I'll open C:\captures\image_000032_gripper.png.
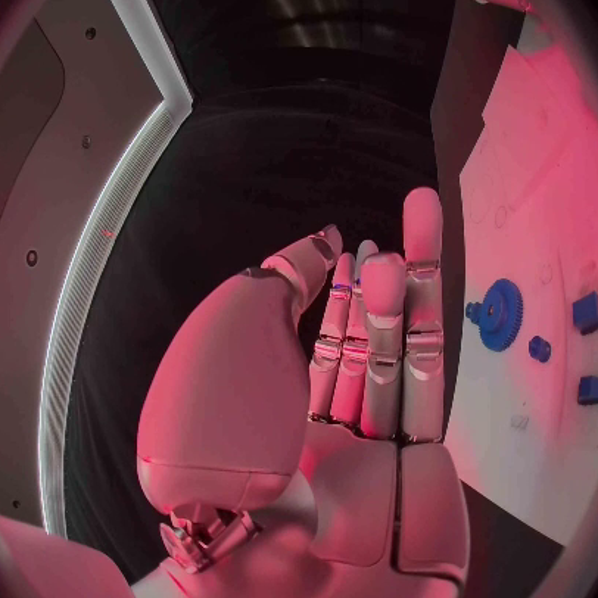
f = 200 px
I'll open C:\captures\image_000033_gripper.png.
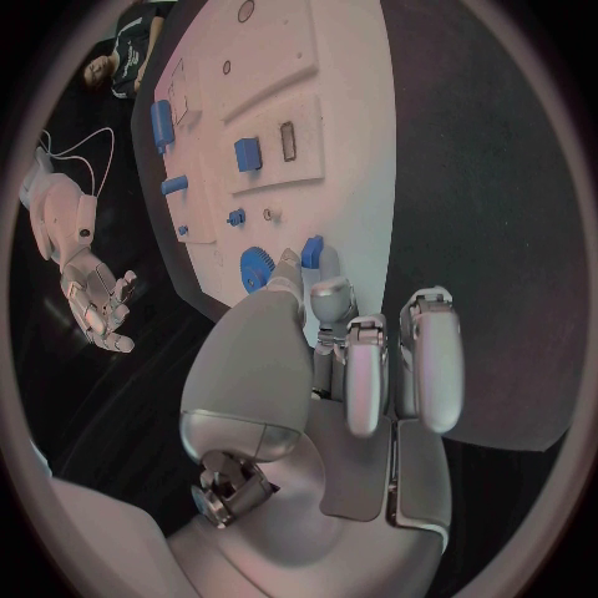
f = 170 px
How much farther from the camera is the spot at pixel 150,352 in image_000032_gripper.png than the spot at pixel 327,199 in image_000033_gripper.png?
537 mm
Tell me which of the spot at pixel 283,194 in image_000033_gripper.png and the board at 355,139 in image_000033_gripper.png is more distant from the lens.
The spot at pixel 283,194 in image_000033_gripper.png
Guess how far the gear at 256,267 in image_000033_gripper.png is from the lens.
184 mm
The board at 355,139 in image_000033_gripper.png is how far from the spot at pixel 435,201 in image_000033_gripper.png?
64 mm
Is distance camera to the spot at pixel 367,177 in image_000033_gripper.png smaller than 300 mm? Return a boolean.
True
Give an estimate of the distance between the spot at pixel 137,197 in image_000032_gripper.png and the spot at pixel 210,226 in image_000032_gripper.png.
841 mm
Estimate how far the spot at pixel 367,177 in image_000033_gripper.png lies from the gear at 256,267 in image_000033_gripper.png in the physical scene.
134 mm
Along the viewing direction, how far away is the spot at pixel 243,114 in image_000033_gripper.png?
118 mm
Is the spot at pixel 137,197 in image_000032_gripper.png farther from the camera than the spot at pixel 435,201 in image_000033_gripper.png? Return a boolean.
True
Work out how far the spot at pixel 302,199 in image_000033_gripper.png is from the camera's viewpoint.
135 mm
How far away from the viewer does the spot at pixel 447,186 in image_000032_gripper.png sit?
342 mm
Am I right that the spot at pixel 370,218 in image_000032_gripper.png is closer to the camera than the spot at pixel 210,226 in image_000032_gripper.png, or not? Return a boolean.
True
